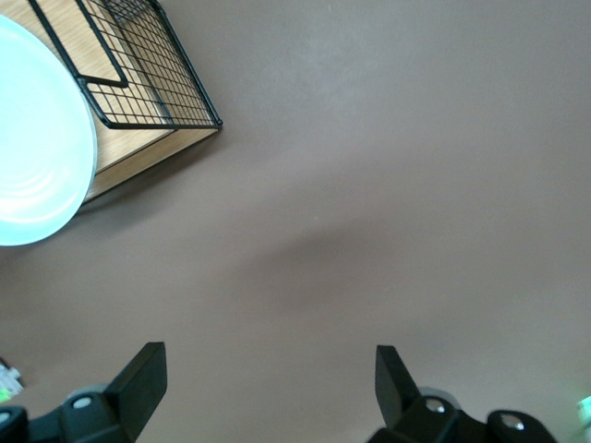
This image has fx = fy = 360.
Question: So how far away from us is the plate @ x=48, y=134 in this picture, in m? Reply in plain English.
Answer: About 0.297 metres from the camera.

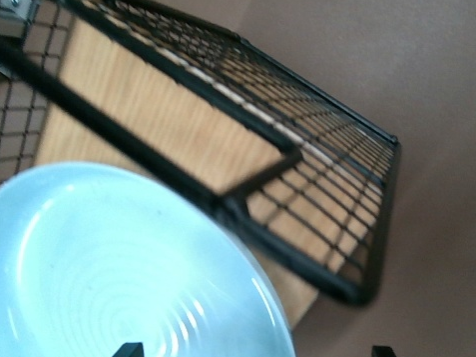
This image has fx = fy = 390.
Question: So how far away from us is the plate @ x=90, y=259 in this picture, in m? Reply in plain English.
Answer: About 0.193 metres from the camera.

